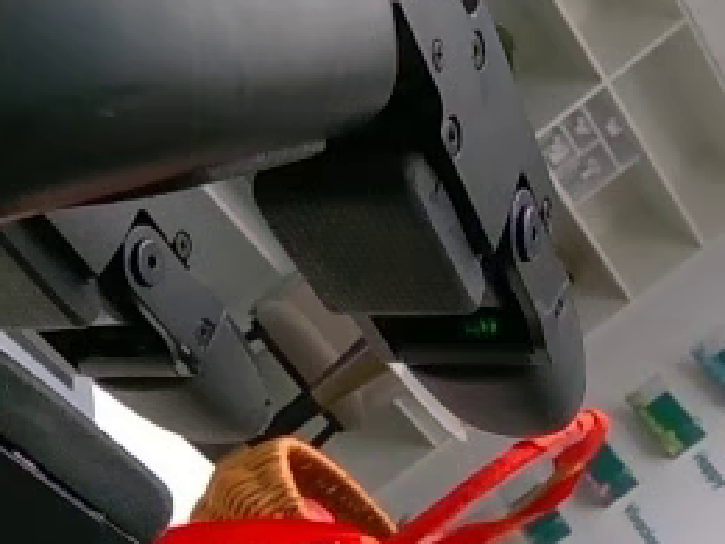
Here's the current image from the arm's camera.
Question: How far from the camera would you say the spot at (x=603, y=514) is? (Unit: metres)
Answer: around 3.594 m

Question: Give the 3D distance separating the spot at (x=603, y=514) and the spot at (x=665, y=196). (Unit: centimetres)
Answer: around 129.2 cm

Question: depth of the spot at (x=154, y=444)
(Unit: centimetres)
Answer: around 69.1 cm

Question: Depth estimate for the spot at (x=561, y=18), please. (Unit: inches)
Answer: around 154.6 in

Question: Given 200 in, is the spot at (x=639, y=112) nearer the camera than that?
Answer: yes

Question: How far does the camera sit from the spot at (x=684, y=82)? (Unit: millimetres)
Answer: around 4098 mm

